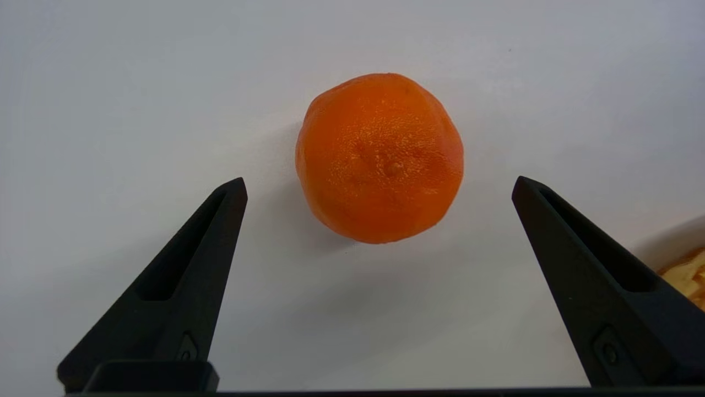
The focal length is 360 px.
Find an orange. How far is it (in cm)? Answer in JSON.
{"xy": [378, 145], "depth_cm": 12.8}
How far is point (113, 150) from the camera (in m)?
0.188
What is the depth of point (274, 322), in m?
0.203
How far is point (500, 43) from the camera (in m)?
0.201
